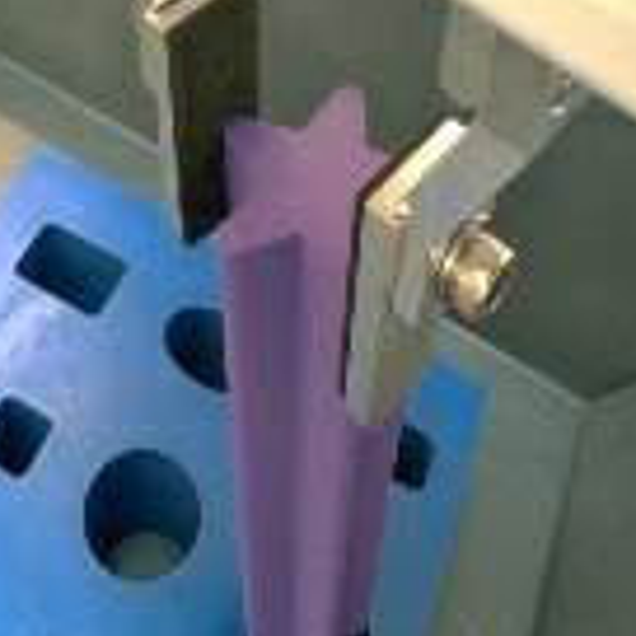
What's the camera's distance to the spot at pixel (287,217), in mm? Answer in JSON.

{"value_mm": 140}

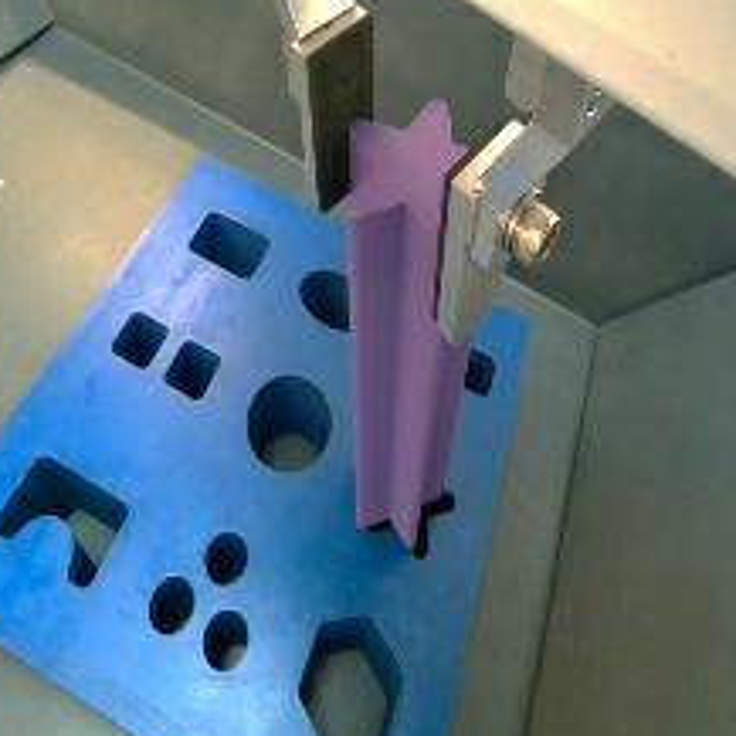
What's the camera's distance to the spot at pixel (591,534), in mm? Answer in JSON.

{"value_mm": 297}

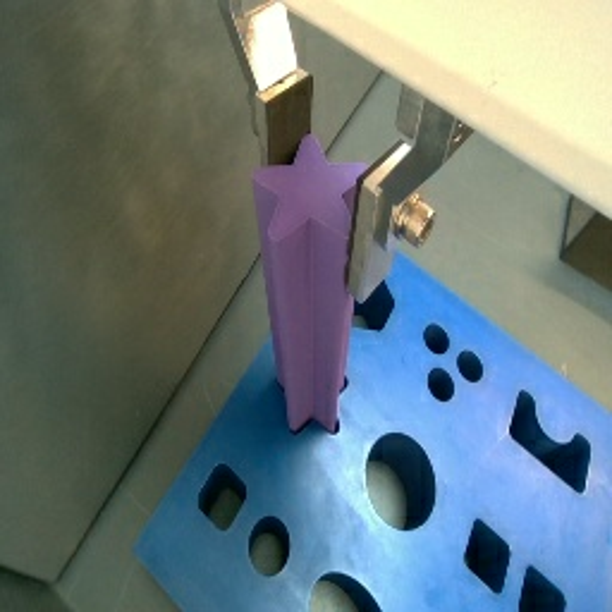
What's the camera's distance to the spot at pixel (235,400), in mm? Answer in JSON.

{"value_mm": 234}

